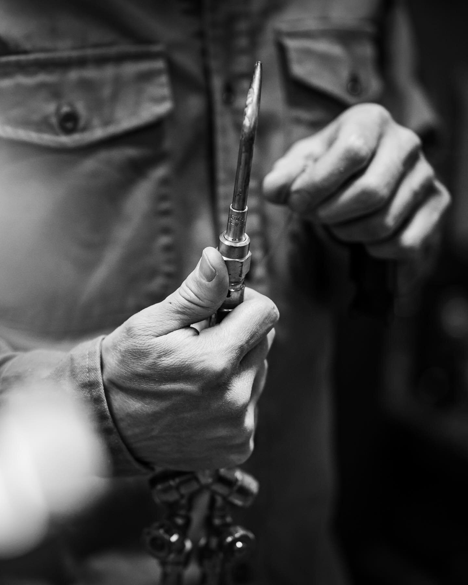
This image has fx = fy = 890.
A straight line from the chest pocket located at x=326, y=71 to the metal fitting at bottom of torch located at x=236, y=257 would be 32 cm long.
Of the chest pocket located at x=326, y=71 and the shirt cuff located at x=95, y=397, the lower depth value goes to the shirt cuff.
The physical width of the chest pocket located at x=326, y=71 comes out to 12 cm.
